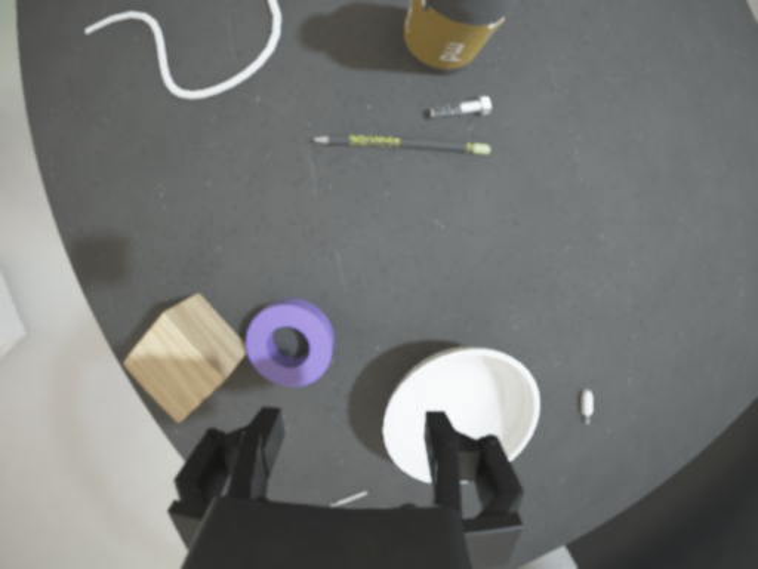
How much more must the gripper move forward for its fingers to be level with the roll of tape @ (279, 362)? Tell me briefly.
11.4 cm ahead.
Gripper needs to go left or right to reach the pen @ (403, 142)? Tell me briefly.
The answer is right.
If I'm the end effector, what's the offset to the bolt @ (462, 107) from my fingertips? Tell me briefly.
That's 6.9 cm to the right, 15.2 cm up and 13.2 cm forward.
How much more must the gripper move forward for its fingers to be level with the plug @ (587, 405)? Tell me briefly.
It's 12.8 cm.
